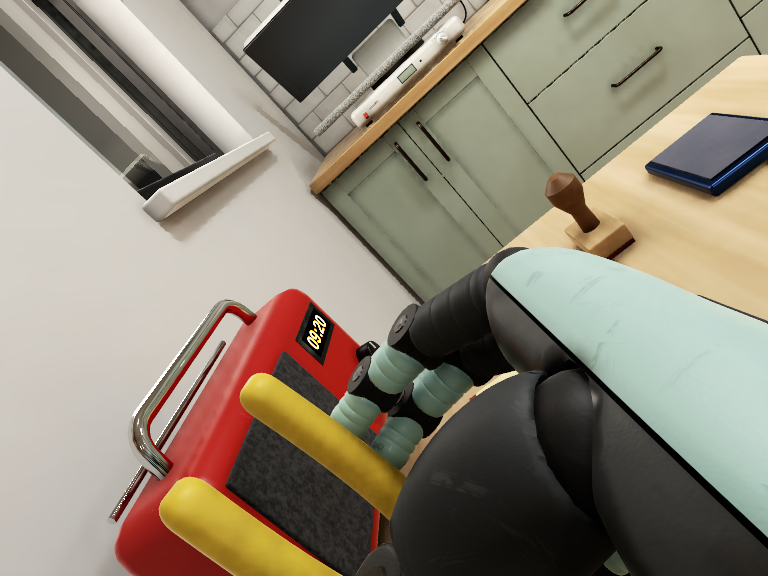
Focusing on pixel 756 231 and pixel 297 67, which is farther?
pixel 297 67

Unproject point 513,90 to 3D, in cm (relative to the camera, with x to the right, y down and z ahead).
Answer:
(35.6, -54.4, 145.5)

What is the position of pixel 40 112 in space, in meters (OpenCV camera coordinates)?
(-0.435, -0.222, 0.669)

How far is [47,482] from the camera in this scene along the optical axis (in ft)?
1.191

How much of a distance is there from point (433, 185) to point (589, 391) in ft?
4.957

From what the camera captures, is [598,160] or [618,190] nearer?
[618,190]

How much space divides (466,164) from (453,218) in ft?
0.534

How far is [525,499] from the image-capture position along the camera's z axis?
7.1cm

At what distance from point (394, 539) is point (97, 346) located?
476 millimetres

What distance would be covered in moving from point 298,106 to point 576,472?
2117 mm

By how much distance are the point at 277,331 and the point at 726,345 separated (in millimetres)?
371

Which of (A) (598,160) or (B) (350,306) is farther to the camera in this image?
(A) (598,160)

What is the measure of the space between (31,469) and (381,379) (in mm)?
321

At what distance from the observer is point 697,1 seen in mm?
1383

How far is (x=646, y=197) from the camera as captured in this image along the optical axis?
1.517 feet

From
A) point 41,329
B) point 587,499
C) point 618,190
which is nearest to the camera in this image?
point 587,499

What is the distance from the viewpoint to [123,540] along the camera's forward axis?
0.930 ft

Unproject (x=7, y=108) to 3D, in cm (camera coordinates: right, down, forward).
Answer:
(-44.0, -21.0, 61.8)

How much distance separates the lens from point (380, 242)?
5.274 ft

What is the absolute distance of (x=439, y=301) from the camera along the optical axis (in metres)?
0.146

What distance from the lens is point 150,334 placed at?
21.73 inches

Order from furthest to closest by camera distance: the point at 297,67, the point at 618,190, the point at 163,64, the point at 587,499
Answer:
the point at 297,67, the point at 163,64, the point at 618,190, the point at 587,499

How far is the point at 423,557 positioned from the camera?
3.11 inches
